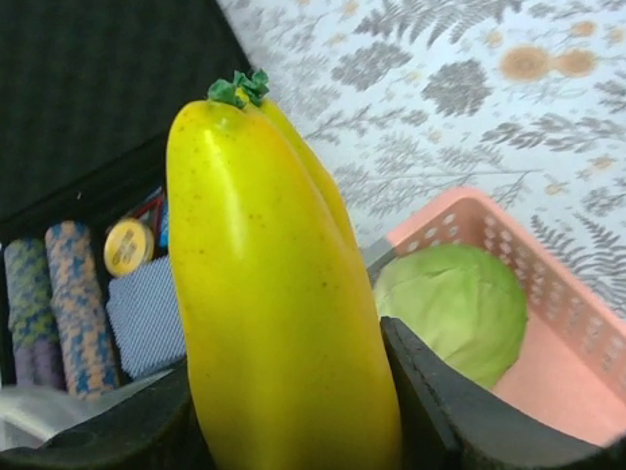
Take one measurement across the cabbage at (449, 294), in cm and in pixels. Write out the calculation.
Actual size ~ 8.7 cm
Endpoints: (400, 257), (520, 347)
Size in pixels = sqrt((520 - 400)**2 + (347 - 257)**2) = 150 px
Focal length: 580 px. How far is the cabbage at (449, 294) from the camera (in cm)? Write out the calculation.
Depth = focal length * actual size / size in pixels = 580 * 8.7 / 150 = 33.6 cm
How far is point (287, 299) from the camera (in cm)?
8.4
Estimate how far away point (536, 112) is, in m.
0.47
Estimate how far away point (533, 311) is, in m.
0.40
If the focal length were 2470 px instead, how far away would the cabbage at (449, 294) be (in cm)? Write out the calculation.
Depth = focal length * actual size / size in pixels = 2470 * 8.7 / 150 = 143.3 cm
